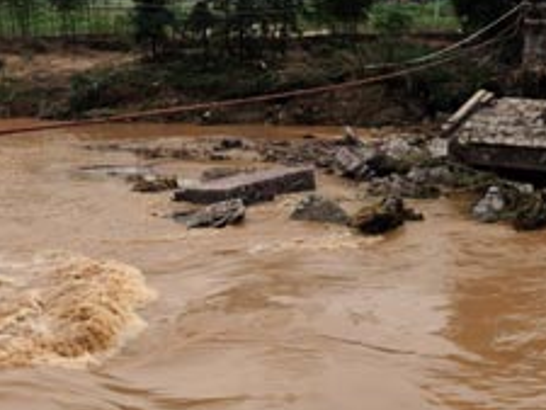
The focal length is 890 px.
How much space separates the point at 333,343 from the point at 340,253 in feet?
9.84

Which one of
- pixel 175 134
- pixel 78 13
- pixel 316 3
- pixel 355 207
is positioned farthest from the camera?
pixel 78 13

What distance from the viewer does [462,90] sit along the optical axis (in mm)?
22944

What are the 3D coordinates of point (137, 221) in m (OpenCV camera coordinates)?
(-1.90, 0.24, 12.38)

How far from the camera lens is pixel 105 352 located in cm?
715

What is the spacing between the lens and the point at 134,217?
1271 centimetres

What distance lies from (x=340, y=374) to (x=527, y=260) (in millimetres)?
4288

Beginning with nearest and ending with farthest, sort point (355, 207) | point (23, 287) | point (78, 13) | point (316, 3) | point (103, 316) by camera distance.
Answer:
point (103, 316), point (23, 287), point (355, 207), point (316, 3), point (78, 13)

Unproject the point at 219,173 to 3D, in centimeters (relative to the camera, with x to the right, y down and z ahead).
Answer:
(-98, -57, 1621)

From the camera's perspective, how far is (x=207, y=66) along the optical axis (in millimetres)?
27337

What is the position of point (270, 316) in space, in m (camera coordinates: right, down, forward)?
(-0.02, 1.02, 8.09)

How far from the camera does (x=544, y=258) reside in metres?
10.3

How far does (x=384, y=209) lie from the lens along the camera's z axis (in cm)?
1127

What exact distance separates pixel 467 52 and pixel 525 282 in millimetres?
14411

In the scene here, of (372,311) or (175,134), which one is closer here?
(372,311)

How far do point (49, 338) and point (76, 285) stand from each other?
1.61 metres

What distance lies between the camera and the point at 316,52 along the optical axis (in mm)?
27931

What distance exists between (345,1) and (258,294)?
22336 millimetres

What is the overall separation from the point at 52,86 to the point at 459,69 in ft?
40.8

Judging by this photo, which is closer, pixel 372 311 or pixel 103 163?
pixel 372 311

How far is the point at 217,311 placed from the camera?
8.28 metres

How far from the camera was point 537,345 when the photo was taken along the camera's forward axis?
747cm

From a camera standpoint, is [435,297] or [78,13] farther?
[78,13]
